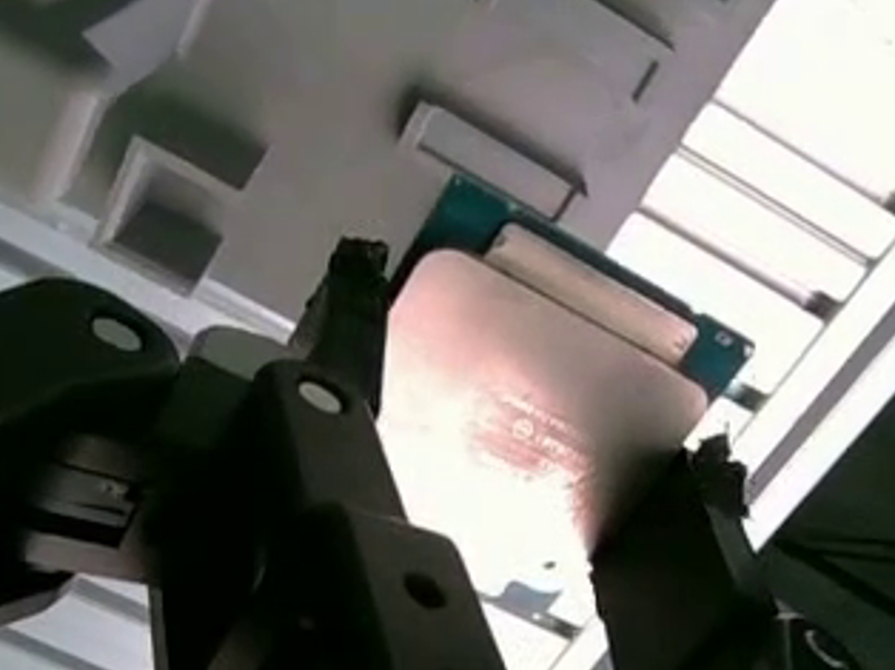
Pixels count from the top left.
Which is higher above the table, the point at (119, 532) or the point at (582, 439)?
the point at (119, 532)
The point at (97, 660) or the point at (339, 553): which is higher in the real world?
the point at (339, 553)
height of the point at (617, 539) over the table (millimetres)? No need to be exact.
about 224 mm
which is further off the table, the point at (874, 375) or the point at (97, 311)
the point at (97, 311)
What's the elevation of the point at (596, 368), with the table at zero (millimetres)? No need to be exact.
about 223 mm
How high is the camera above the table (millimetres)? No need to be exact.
about 350 mm
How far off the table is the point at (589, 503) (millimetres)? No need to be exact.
about 223 mm
